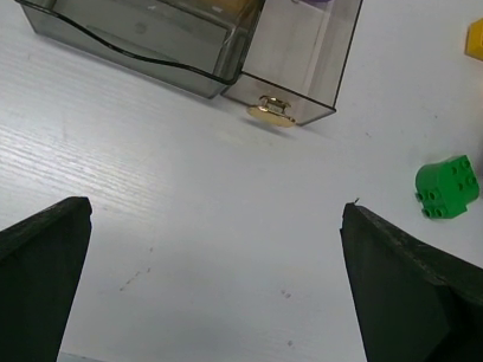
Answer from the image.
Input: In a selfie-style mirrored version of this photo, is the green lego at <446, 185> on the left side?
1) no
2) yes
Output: 2)
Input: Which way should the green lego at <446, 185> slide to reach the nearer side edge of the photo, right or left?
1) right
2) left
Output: 1)
